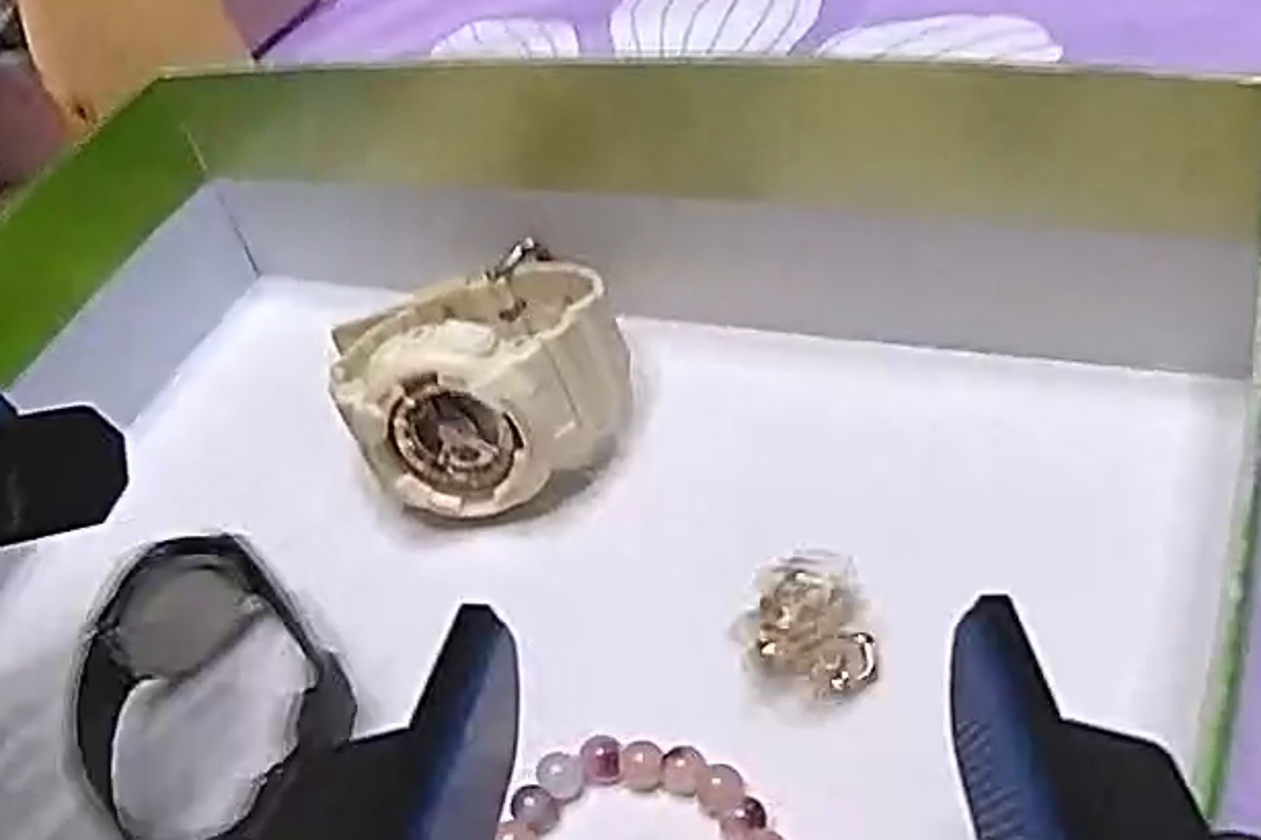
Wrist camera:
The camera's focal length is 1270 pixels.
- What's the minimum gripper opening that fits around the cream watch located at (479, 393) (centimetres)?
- 5.9 centimeters
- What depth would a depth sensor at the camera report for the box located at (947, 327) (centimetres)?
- 26.7 centimeters
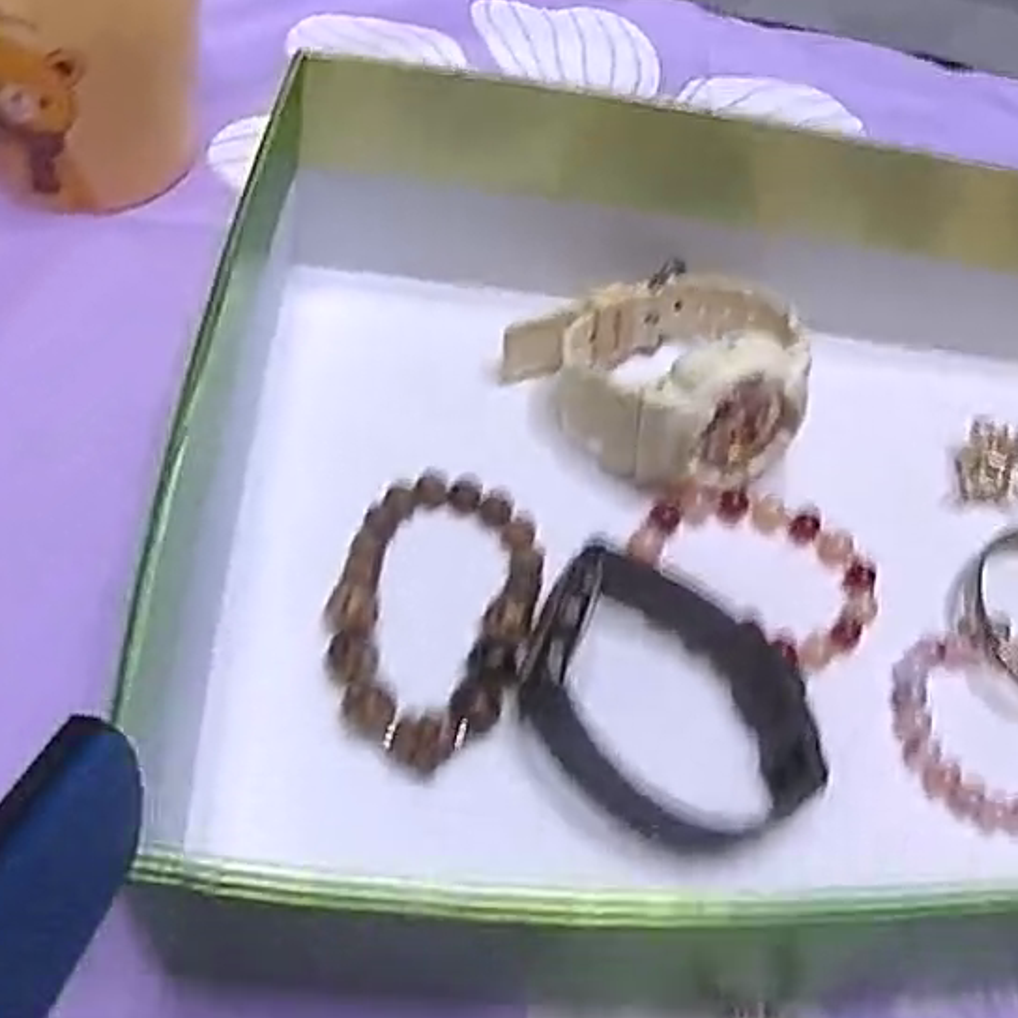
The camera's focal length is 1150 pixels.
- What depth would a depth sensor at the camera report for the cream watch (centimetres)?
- 28.1 centimeters
